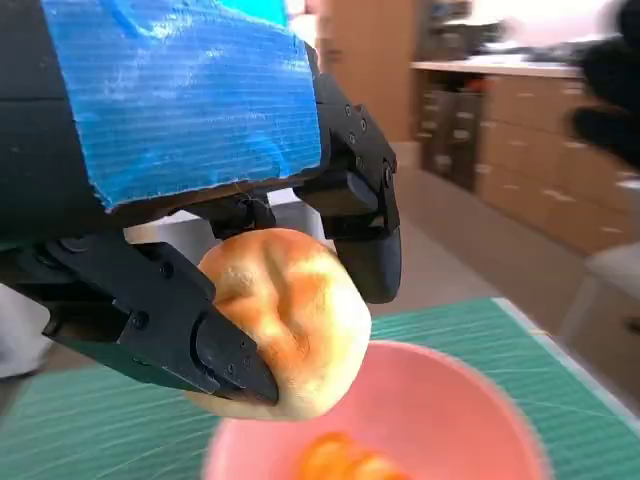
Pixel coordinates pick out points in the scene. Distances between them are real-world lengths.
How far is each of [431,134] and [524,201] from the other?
105.9cm

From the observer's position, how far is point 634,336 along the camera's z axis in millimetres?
1499

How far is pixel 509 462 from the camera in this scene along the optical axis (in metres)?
0.25

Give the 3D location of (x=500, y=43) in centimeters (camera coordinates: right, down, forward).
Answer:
(117.7, -128.9, 251.6)

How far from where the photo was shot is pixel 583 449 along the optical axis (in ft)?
1.06

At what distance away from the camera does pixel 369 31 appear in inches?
122.97

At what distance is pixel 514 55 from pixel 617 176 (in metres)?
1.11

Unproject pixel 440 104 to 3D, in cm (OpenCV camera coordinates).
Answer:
(91.0, -103.1, 291.9)

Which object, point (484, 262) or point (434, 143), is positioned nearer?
point (484, 262)

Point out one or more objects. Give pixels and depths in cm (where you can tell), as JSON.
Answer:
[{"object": "pink bowl", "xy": [459, 421], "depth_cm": 29.3}, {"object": "bun", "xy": [285, 317]}, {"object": "roll", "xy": [345, 460], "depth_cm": 28.1}]

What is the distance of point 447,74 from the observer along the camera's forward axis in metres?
2.84

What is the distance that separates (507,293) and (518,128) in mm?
1058

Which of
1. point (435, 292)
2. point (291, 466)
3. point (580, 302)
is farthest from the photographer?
point (435, 292)

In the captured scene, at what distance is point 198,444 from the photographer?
0.36m

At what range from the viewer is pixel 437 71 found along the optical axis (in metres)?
2.92

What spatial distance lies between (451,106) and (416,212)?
84.2 cm

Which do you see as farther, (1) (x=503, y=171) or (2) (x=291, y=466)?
(1) (x=503, y=171)

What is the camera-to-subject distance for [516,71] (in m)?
2.18
